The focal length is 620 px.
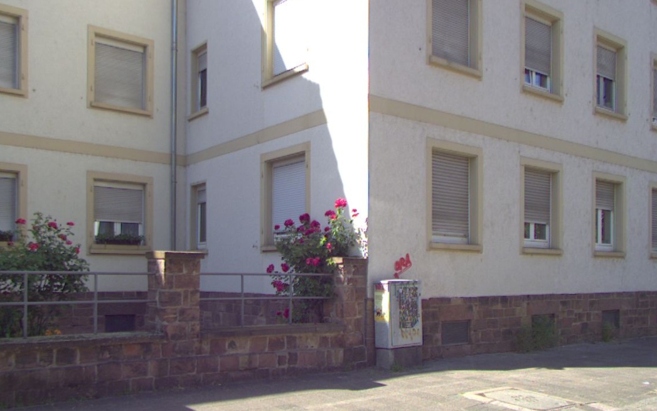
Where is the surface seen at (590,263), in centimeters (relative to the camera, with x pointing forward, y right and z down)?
(1383, 551, 120)

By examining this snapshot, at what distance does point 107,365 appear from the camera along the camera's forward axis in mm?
6731

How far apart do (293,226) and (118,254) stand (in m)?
5.30

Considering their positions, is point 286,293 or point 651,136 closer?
point 286,293

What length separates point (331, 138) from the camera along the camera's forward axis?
34.3 feet

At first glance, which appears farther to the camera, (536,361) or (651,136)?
(651,136)

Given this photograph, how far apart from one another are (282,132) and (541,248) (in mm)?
5455

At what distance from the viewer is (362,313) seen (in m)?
9.45

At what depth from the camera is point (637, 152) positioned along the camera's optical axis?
1539cm

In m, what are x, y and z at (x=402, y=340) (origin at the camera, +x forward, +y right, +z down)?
(9.38, 1.10, 1.96)

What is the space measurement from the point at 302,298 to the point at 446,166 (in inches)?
137

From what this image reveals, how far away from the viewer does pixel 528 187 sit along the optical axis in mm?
12814

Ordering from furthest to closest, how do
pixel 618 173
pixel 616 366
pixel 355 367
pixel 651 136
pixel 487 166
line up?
1. pixel 651 136
2. pixel 618 173
3. pixel 487 166
4. pixel 616 366
5. pixel 355 367

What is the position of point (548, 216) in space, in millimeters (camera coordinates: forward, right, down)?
(13182, 4410, 242)

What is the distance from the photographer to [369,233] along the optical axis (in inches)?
382

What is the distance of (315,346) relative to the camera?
8776mm

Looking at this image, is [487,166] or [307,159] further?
[487,166]

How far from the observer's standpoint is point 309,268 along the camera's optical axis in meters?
9.46

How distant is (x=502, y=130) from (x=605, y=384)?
493cm

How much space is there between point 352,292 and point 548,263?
206 inches

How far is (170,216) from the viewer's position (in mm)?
13976

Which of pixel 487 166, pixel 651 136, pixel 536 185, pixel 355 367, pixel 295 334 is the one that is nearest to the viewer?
pixel 295 334

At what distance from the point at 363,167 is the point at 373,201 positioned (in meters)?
0.53
